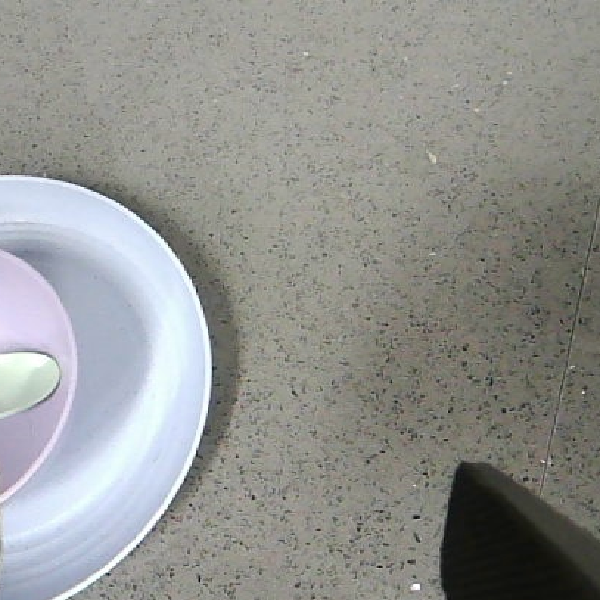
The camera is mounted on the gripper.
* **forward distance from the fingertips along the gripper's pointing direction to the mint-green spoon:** 229 millimeters.
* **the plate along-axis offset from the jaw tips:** 200 millimeters.
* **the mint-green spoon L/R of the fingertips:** Left.
